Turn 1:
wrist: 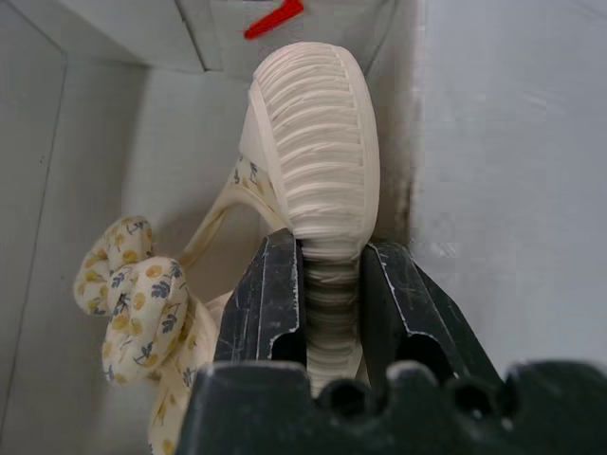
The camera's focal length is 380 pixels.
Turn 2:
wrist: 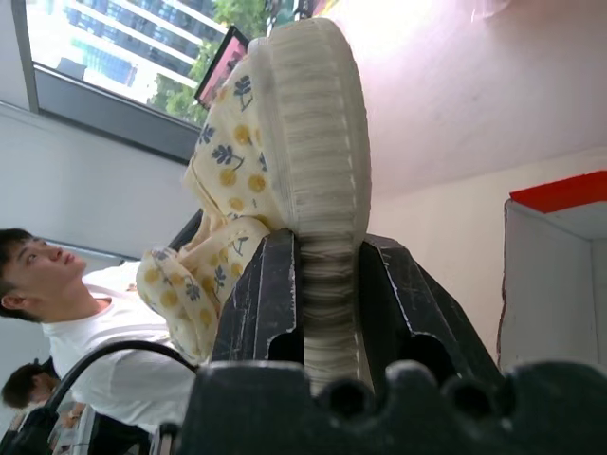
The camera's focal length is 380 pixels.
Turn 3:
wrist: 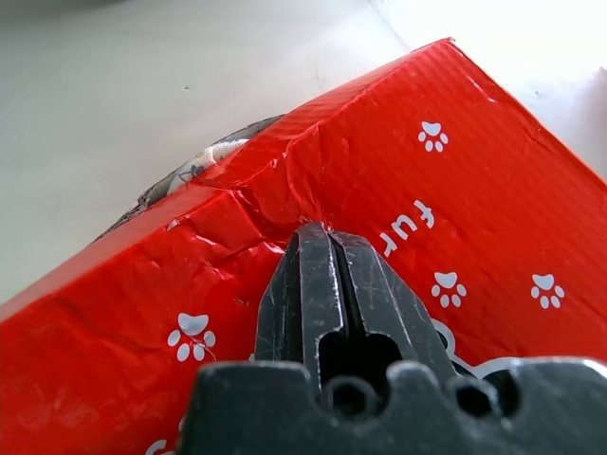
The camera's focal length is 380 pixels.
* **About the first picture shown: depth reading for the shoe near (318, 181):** 83 mm
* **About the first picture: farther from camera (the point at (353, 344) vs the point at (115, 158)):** The point at (115, 158)
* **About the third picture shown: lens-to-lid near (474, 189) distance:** 127 mm
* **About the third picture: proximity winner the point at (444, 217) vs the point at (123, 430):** The point at (123, 430)
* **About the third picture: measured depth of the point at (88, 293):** 90 mm
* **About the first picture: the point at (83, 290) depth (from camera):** 154 mm
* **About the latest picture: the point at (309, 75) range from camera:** 215 mm
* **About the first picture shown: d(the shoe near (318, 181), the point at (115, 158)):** 152 mm
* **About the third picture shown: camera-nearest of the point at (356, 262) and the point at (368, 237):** The point at (356, 262)
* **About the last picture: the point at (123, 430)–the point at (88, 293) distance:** 33 mm
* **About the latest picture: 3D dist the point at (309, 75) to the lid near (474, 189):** 127 mm
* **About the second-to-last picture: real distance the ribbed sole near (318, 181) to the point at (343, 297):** 28 mm
